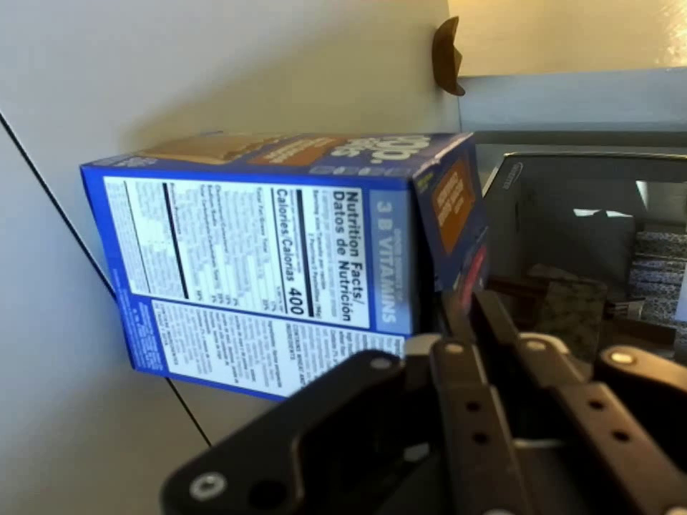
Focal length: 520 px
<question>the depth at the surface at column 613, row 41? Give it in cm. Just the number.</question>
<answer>52</answer>
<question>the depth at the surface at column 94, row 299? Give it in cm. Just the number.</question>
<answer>23</answer>
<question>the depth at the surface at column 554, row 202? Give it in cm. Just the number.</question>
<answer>45</answer>
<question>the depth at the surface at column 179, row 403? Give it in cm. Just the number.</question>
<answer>29</answer>
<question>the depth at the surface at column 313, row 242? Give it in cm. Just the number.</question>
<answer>18</answer>
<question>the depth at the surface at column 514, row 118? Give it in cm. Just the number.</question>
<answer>55</answer>
